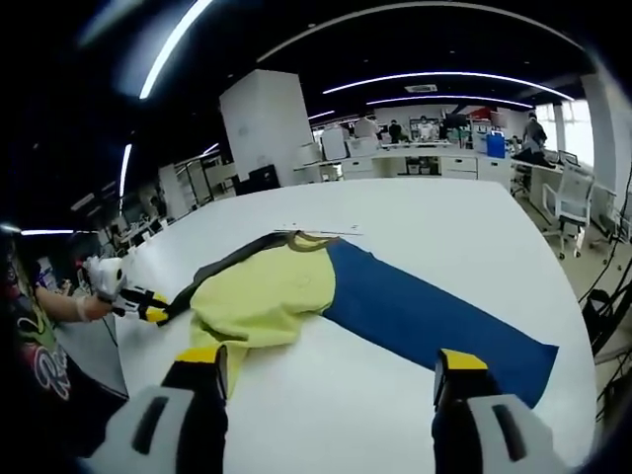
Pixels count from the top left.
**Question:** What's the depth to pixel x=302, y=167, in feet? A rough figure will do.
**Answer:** In camera coordinates, pixel x=302, y=167 has a depth of 8 ft.

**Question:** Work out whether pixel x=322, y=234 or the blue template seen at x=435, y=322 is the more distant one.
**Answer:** Between pixel x=322, y=234 and the blue template seen at x=435, y=322, the greater distance from the camera belongs to pixel x=322, y=234.

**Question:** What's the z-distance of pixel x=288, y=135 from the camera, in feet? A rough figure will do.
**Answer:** From where the picture was taken, pixel x=288, y=135 is about 9 ft away.

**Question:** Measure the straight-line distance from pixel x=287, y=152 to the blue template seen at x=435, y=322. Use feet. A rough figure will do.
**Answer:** The segment joining pixel x=287, y=152 and the blue template seen at x=435, y=322 has a length of 10 ft.

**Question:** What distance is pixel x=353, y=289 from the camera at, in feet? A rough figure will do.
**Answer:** Measured from the camera, pixel x=353, y=289 is 1 ft away.

